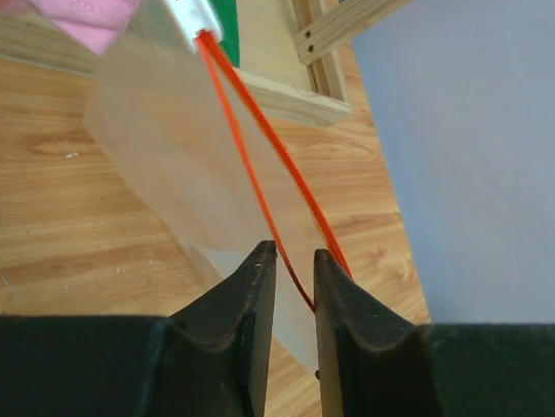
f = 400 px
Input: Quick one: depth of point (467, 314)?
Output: ~686 mm.
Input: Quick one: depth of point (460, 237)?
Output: ~682 mm.
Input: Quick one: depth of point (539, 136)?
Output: ~590 mm.
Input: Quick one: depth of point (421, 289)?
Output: ~674 mm.
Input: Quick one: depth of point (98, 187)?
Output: ~329 mm.
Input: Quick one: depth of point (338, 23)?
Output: ~535 mm.
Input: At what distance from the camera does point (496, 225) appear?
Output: ~641 mm.
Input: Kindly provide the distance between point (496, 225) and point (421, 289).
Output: ~162 mm.
